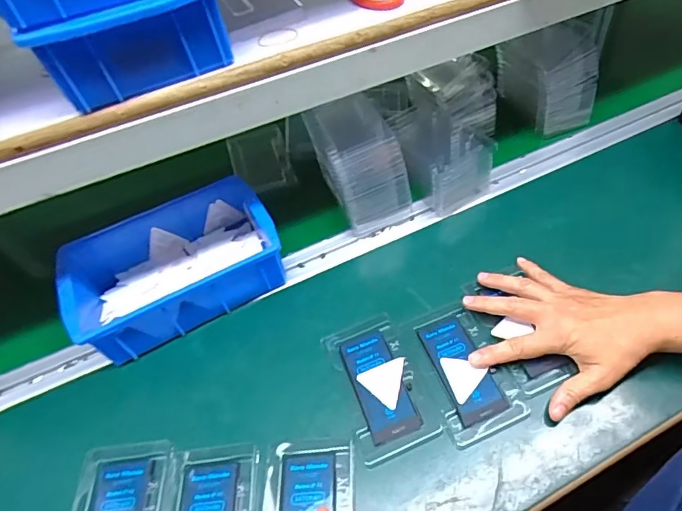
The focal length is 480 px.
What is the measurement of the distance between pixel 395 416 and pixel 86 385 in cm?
30.2

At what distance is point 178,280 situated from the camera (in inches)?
21.75

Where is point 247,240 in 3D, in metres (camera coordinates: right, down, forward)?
(-0.104, -0.018, 0.572)

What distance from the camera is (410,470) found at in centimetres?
40.4

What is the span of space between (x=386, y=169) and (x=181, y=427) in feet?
1.036

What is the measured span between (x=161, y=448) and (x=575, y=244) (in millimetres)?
451

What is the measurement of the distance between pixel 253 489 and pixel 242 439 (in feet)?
0.143

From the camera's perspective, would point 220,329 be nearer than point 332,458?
No

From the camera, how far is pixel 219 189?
570 mm

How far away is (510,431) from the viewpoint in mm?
407

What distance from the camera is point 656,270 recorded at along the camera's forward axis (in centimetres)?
48.1

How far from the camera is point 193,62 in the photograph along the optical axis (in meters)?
0.380

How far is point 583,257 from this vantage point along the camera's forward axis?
49.8cm

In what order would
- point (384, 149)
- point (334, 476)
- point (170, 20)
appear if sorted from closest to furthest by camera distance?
point (170, 20)
point (334, 476)
point (384, 149)

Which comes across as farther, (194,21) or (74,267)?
(74,267)

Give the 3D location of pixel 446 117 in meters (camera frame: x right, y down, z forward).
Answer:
(0.136, -0.176, 0.602)

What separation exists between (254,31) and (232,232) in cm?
23.8

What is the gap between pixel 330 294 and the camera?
0.521m

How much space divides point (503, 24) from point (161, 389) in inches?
18.93

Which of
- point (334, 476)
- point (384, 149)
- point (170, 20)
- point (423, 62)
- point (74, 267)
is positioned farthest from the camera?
point (74, 267)

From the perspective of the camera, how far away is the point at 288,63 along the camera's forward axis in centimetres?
40.3

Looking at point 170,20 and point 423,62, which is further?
point 423,62

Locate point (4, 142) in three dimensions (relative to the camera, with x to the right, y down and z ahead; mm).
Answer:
(-236, -81, 375)
